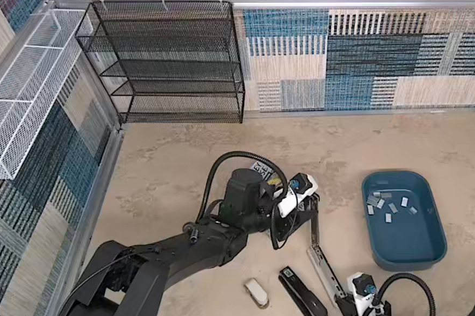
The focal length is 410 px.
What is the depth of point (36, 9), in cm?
91.4
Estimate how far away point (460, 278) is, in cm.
91.1
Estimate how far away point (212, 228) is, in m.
0.67
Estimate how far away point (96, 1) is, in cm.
93.4
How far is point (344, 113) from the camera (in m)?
1.28
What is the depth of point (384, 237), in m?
0.98
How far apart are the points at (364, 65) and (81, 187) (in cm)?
83.6
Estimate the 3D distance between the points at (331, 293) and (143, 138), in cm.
70.1
